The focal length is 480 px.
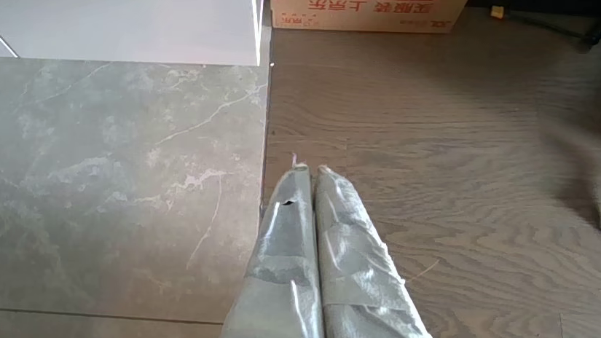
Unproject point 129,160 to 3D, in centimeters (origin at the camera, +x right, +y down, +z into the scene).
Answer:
(-27.3, -1.3, 74.1)

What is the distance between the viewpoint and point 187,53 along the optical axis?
67.1 centimetres

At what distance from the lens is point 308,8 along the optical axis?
795mm

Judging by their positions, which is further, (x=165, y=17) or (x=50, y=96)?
(x=50, y=96)

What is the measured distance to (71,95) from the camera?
780 mm

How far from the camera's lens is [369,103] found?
805 mm

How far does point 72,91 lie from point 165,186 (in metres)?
0.239

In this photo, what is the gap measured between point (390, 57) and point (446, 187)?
0.245 meters

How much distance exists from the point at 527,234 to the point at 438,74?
0.297 m

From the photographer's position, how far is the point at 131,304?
652 millimetres

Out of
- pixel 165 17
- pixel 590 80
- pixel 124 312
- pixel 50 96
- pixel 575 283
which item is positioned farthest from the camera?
pixel 590 80

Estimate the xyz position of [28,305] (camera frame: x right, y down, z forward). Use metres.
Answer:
(-0.393, 0.197, 0.643)

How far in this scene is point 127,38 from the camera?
0.640m

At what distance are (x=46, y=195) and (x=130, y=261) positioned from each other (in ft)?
0.570

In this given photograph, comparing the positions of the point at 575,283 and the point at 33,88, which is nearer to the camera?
the point at 575,283

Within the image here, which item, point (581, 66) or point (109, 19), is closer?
point (109, 19)

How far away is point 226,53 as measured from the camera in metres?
0.675

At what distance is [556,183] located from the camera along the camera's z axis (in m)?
0.767

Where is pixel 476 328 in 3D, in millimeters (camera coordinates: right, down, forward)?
(250, 230, 680)

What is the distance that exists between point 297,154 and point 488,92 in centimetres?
33.7

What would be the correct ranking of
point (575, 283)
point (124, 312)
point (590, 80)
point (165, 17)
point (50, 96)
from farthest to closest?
point (590, 80) → point (50, 96) → point (575, 283) → point (124, 312) → point (165, 17)

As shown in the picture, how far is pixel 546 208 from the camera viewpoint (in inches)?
29.55

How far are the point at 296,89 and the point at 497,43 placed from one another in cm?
35.6
